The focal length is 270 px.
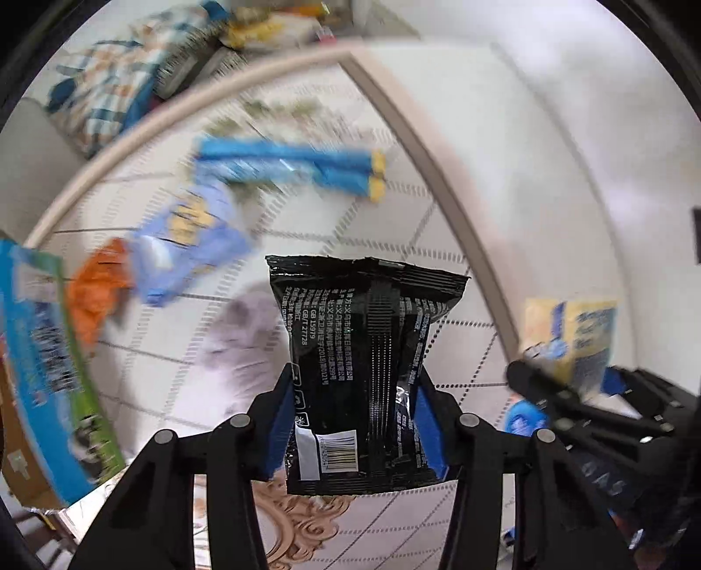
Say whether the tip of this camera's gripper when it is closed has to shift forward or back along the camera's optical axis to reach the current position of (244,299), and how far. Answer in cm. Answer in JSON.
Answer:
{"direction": "forward", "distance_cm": 8.3}

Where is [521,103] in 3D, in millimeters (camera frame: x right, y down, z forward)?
(262, -303, 274)

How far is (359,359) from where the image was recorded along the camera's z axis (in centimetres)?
9.7

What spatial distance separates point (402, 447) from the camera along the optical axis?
9.8 centimetres

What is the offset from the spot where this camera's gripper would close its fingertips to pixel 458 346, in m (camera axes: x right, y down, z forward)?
(0.100, 0.011, 0.107)

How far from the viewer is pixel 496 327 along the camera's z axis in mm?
244

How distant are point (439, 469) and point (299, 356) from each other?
2.45 inches

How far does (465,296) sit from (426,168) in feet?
0.44

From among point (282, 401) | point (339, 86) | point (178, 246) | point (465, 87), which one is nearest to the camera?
point (282, 401)

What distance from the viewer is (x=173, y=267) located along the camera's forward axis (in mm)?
178

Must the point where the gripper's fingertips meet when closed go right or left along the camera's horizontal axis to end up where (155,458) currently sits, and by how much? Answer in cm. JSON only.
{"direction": "left", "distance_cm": 5.4}

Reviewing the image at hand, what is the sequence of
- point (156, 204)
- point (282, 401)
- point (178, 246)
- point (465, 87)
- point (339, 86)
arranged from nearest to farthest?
1. point (282, 401)
2. point (178, 246)
3. point (156, 204)
4. point (339, 86)
5. point (465, 87)

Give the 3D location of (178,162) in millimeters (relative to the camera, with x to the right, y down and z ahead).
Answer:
(-181, -140, 208)

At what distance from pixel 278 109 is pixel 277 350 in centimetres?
24.4

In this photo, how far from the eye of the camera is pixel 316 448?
97 mm

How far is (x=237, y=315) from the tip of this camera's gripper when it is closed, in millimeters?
129

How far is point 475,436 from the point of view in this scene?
2.51 inches

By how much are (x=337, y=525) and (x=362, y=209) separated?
325 mm

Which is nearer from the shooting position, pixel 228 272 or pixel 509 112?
pixel 228 272

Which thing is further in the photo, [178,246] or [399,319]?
[178,246]

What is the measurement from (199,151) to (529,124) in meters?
0.43

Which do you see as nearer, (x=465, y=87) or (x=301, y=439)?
(x=301, y=439)

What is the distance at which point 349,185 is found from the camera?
221 millimetres

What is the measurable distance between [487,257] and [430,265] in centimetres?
6.6

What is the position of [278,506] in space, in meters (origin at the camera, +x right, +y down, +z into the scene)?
(-0.076, 0.213, 0.206)

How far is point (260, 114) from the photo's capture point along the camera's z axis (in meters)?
0.22

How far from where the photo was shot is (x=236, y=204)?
215 mm
